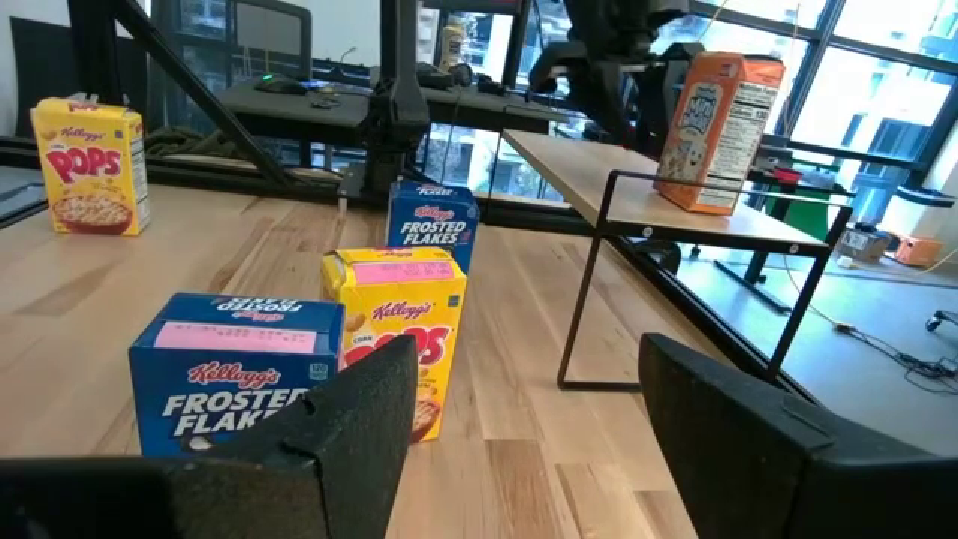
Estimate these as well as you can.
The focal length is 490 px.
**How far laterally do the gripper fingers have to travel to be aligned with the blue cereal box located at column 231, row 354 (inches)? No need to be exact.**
left 4

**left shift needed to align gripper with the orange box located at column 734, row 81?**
no

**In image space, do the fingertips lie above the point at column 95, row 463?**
yes

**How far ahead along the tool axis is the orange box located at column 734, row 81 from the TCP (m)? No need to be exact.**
0.30

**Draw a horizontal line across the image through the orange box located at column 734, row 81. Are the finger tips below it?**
yes

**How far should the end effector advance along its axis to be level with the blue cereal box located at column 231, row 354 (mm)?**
60

